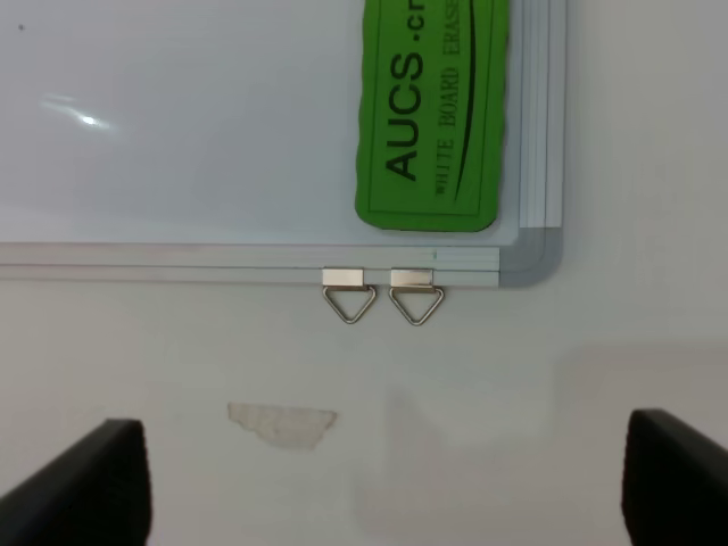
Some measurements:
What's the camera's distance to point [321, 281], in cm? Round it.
31
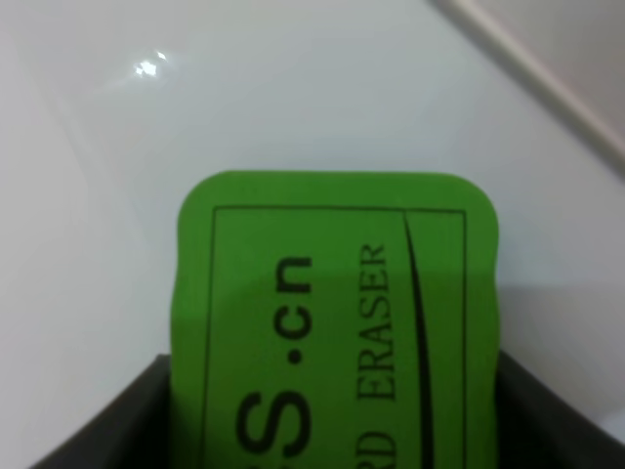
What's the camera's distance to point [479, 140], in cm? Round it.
13
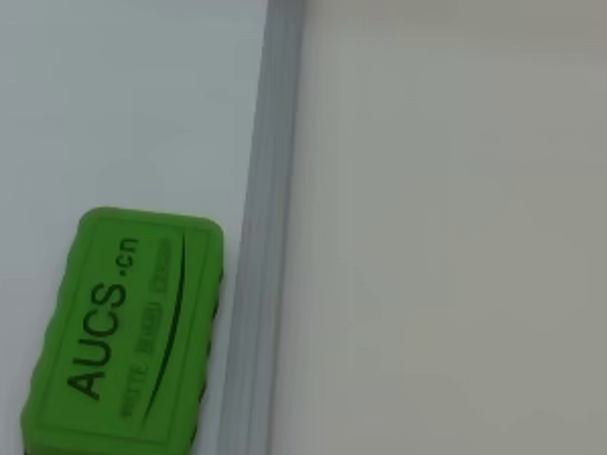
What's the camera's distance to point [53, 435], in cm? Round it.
41
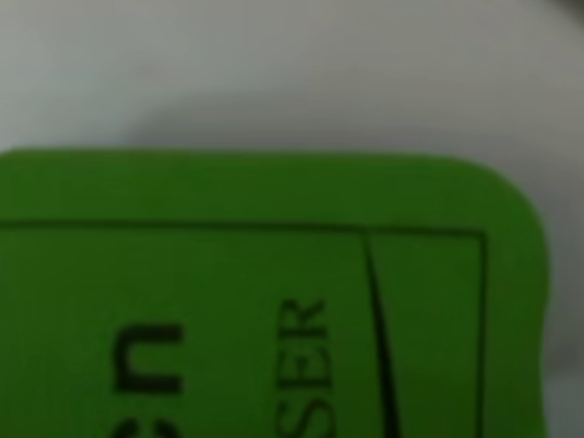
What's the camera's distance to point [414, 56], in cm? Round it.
11
